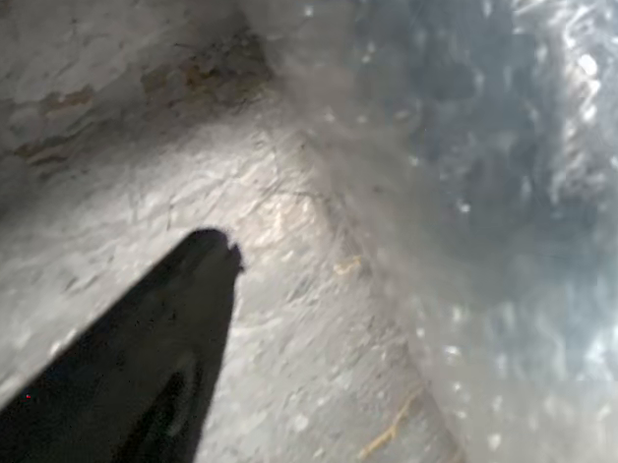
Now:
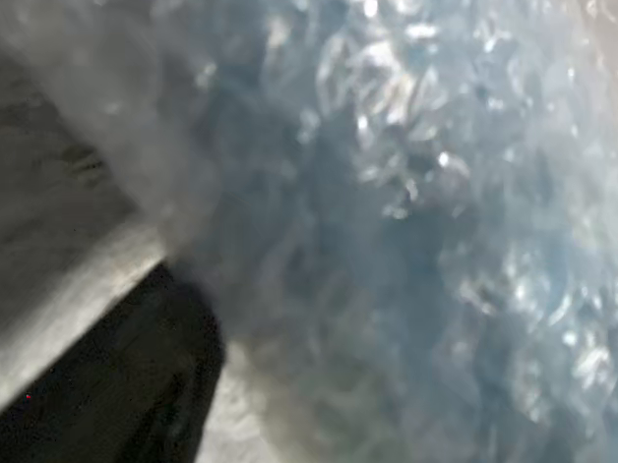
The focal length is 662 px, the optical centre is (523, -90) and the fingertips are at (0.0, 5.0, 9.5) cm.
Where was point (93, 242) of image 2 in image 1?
[52, 230]
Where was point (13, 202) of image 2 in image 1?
out of view
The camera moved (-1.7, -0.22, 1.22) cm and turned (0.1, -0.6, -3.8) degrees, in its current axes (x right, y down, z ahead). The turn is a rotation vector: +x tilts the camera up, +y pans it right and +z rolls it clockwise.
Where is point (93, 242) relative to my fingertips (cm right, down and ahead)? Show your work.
Match in image 1: (52, 230)
Lens distortion: small
Corrected for the turn = (52, 230) rotated by (-0.1, 0.6, 3.8) degrees = (42, 198)
Disparity in x = 42 - 93 = -51 px
Pixels from centre = 42 - 523 = -481 px
Depth = (focal length × move right - pixels from centre × move ahead) / disparity = (662 × (-1.7) - (-481) × 1.22) / (-51) = (-1125.4 - (-586.82)) / (-51) = -538.58 / (-51) = 10.6 cm
Right of the camera ≈ -6.9 cm
Down from the camera ≈ 5.0 cm
Offset = (right, down, depth) - fingertips = (-6.9, 5.0, 10.6) - (0.0, 5.0, 9.5) = (-6.9, 0.0, 1.1) cm
Would closing now pinch that exact spot? no
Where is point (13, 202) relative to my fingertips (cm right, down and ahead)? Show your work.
Match in image 1: out of view, so can't triangulate
Depth ≈ 10.1 cm
Right of the camera ≈ -7.8 cm
Down from the camera ≈ 4.2 cm
Offset = (right, down, depth) - fingertips = (-7.8, 4.2, 10.1) - (0.0, 5.0, 9.5) = (-7.8, -0.8, 0.6) cm
Would closing now pinch that exact spot? no
